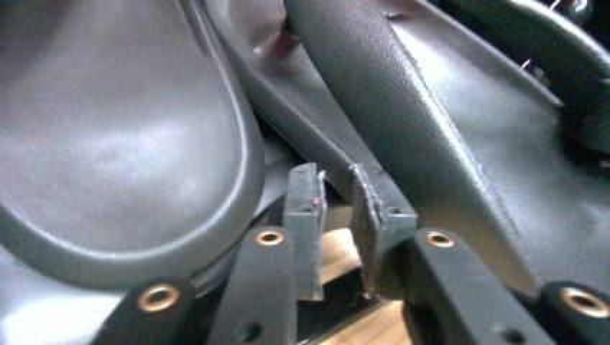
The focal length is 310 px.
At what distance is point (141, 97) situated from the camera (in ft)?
0.37

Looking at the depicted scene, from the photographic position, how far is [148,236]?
9.6 centimetres

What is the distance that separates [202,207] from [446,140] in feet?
0.26

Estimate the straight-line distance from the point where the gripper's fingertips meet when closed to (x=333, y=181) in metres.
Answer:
0.007

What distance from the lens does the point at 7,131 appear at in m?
0.09

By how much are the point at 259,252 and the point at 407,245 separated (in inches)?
1.38

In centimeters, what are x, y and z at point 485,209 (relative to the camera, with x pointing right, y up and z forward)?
(5.0, -1.0, 8.6)

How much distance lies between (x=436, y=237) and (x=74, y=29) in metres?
0.14

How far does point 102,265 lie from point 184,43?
0.274 feet

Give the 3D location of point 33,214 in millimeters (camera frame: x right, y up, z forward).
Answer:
(-77, -12, 88)

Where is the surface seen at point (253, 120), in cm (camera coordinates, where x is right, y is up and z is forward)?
(-2.0, 2.1, 12.2)

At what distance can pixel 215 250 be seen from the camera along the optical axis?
104 mm

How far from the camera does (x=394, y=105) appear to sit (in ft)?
0.29

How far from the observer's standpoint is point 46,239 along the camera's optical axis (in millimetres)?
87

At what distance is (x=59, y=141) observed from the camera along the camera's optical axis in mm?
99

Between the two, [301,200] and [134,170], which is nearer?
[301,200]

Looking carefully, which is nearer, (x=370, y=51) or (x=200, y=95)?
(x=370, y=51)

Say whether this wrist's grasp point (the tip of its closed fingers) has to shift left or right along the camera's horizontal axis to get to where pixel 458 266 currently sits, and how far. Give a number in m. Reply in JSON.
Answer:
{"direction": "right", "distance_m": 0.021}

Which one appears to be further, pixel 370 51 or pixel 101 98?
pixel 101 98

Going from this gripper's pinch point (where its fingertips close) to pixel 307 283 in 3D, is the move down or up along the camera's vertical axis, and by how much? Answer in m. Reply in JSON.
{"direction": "down", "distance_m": 0.021}

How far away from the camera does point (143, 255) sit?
0.309 ft

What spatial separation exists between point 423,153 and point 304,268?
0.05 meters

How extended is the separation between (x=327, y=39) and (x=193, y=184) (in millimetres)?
64

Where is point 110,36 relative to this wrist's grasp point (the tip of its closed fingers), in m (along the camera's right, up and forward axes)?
(-0.081, 0.057, 0.000)

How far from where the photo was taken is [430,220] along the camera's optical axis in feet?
0.31
